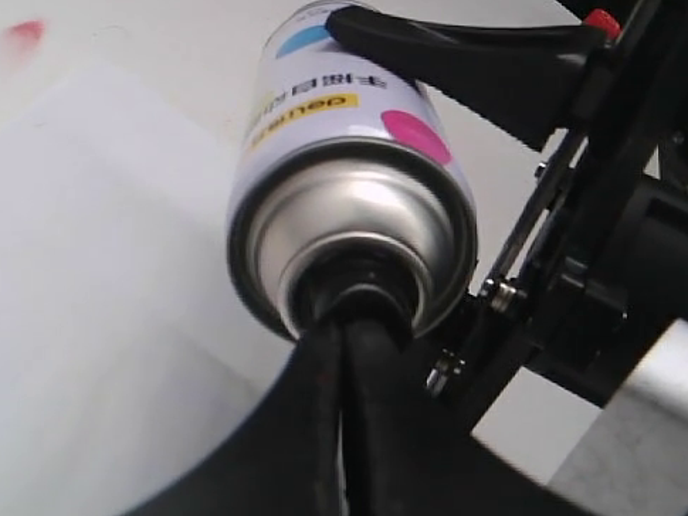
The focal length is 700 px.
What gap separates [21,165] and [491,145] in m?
0.303

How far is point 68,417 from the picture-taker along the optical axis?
24.3cm

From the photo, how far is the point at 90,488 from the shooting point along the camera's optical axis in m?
0.235

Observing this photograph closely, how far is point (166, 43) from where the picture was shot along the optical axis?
36.5 cm

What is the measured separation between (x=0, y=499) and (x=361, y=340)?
16.7 cm

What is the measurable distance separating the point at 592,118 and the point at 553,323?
0.178 feet

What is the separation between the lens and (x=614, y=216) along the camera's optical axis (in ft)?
0.569

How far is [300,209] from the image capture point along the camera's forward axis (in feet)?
0.470

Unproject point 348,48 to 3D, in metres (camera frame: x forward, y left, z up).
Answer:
(0.186, -0.001, 0.057)

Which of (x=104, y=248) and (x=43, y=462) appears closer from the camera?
(x=43, y=462)

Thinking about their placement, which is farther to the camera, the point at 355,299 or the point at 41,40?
the point at 41,40

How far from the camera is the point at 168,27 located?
14.62 inches

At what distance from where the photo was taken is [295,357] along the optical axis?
103mm

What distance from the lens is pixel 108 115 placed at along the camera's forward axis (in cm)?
31.9

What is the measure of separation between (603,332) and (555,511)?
115 millimetres

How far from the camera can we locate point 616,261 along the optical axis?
6.76 inches

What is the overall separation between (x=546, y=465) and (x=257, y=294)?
9.52 inches

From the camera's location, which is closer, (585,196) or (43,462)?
(585,196)

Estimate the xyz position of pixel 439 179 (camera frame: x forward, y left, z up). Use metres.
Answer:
(0.146, -0.020, 0.017)

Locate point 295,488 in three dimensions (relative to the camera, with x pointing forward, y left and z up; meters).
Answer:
(0.069, 0.005, -0.022)

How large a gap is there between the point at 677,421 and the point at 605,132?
80mm

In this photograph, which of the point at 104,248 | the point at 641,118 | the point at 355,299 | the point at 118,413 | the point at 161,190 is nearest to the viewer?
the point at 355,299

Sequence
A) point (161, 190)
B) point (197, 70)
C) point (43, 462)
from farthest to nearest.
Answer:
point (197, 70)
point (161, 190)
point (43, 462)
